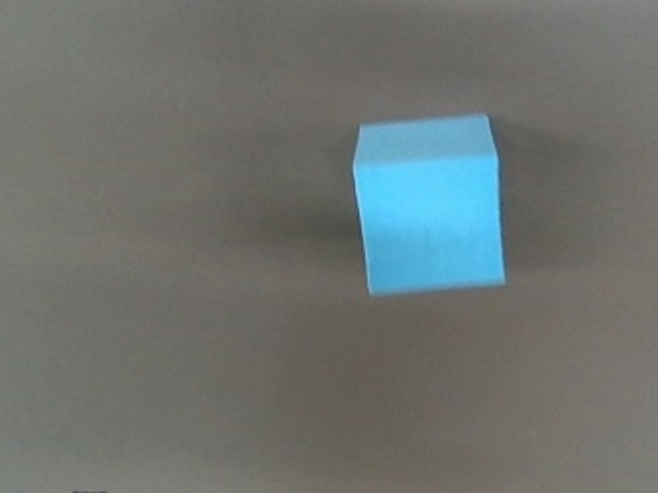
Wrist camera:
Q: Depth estimate for the spot at (83,187), please.
A: About 39.9 cm
Q: Any idea how far the spot at (128,411) is from the spot at (193,118)?
A: About 18.8 cm
Q: How far back from the lens is the spot at (128,411)?
A: About 46.1 cm
Q: Compute the depth difference, the spot at (109,338) minus the spot at (193,118).
A: About 6.2 cm
Q: What's the depth of the spot at (460,401) in this frame?
A: About 43.7 cm
